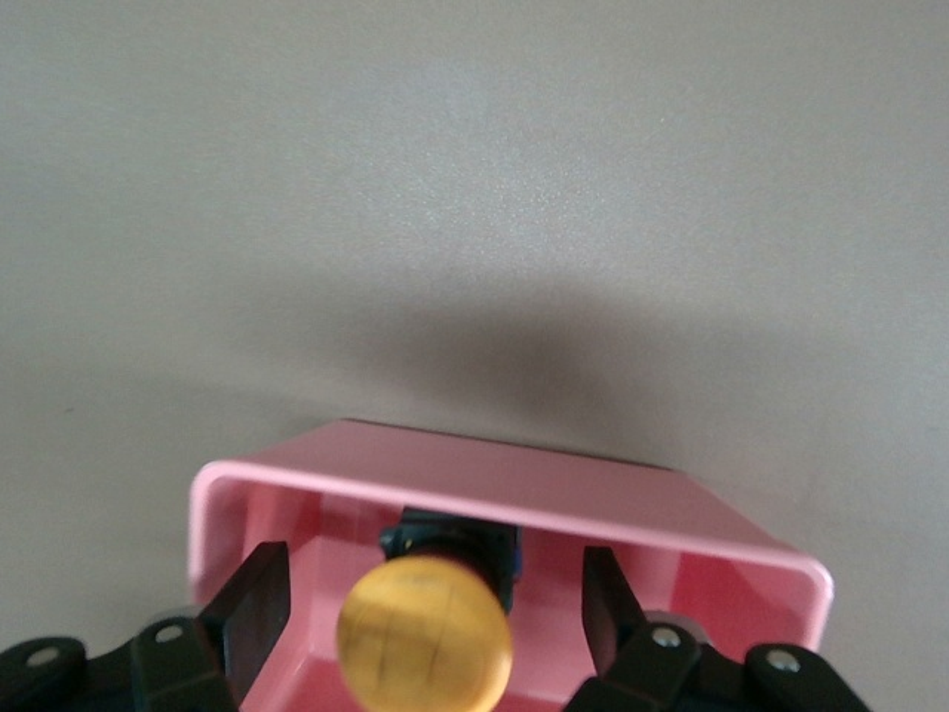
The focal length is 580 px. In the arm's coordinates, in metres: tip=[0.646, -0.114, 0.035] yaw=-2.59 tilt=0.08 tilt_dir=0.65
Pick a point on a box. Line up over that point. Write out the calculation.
Box: pixel (504, 491)
Going straight down, the gripper lands at: (440, 567)
Error right in the image: about 0.018 m
Error up in the image: about 0.028 m
Image right, in the arm's axes = (cos(yaw), sin(yaw)) = (cos(-2.59), sin(-2.59)) = (-0.852, -0.524)
Image up, in the arm's axes = (-sin(yaw), cos(yaw)) = (0.524, -0.852)
Move = error right * image right + error up * image up = 0.018 * (-0.852, -0.524) + 0.028 * (0.524, -0.852) = (-0.001, -0.033) m
Goal = tip + move = (0.646, -0.114) + (-0.001, -0.033) = (0.645, -0.147) m
Length of the move = sqrt((-0.001)^2 + (-0.033)^2) = 0.033 m
Lined up already (within 0.02 m)? 0.033 >= 0.02, so no
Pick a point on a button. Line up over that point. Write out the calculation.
Button: pixel (421, 634)
Going straight down, the gripper lands at: (440, 567)
Error right in the image: about 0.001 m
Error up in the image: about 0.006 m, after correcting for the viewing angle (in raw pixels, the point is below the landing spot)
Image right, in the arm's axes = (cos(yaw), sin(yaw)) = (cos(-2.59), sin(-2.59)) = (-0.852, -0.524)
Image up, in the arm's axes = (-sin(yaw), cos(yaw)) = (0.524, -0.852)
Move = error right * image right + error up * image up = 0.001 * (-0.852, -0.524) + 0.006 * (0.524, -0.852) = (0.002, -0.006) m
Goal = tip + move = (0.646, -0.114) + (0.002, -0.006) = (0.648, -0.120) m
Length of the move = sqrt(0.002^2 + (-0.006)^2) = 0.006 m
Lined up already (within 0.02 m)? 0.006 < 0.02, so yes
